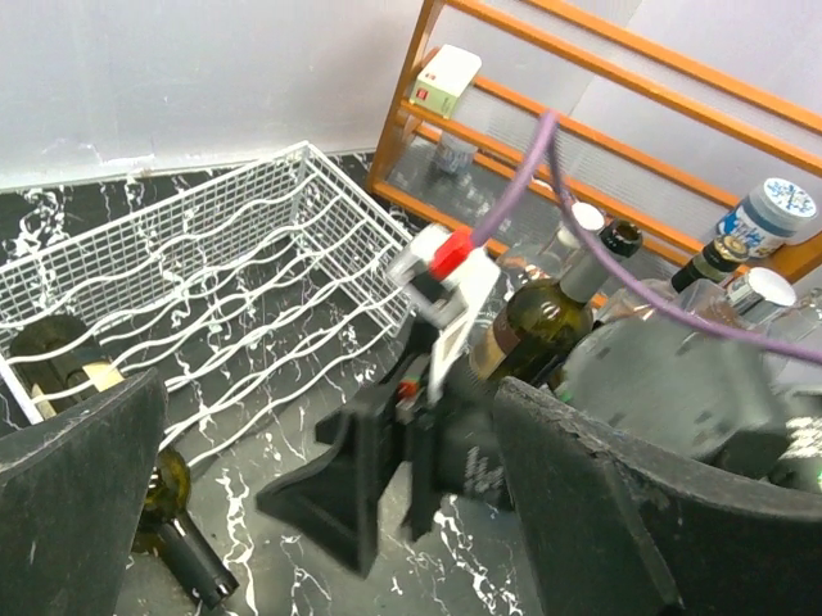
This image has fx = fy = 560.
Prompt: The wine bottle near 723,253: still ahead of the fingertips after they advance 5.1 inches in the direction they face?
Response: yes

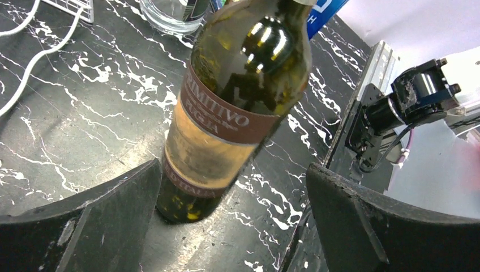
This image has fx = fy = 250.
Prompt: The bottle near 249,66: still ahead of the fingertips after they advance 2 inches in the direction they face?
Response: no

